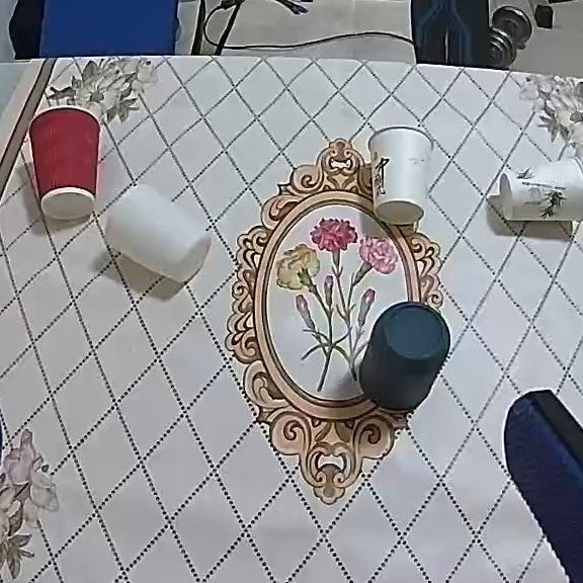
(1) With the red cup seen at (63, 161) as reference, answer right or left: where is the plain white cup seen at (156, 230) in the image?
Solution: right
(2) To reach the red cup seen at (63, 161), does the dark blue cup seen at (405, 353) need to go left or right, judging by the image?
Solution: left
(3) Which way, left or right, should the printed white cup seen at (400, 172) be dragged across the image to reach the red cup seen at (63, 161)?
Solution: left
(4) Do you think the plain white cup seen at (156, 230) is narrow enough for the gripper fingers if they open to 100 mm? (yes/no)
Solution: Yes.
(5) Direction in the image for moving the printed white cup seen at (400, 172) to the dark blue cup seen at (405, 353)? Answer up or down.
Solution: down
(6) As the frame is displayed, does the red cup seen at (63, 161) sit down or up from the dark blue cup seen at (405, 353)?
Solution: up
